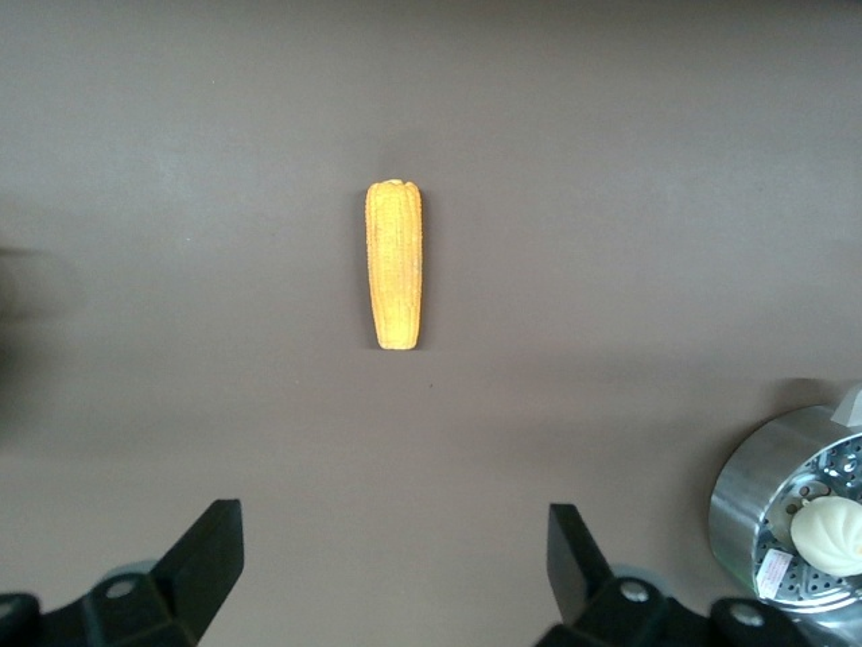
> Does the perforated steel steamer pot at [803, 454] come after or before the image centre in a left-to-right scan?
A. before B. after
B.
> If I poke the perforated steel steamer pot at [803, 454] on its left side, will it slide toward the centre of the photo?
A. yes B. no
B.
